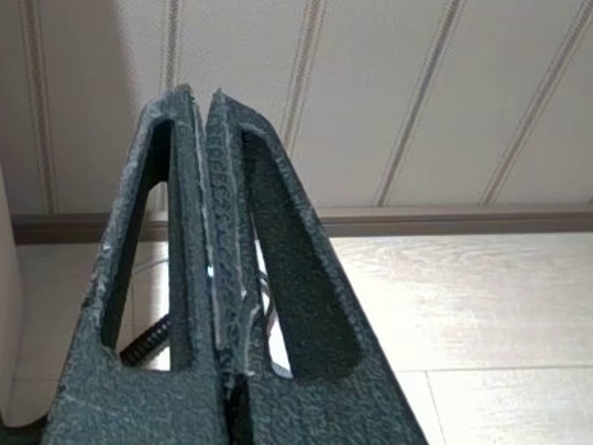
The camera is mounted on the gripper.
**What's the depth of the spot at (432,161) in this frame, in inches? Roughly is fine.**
37in.

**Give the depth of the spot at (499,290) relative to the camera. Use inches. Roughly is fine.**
39in.

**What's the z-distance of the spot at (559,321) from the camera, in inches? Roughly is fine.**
38in.

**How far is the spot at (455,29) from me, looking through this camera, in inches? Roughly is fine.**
30in.

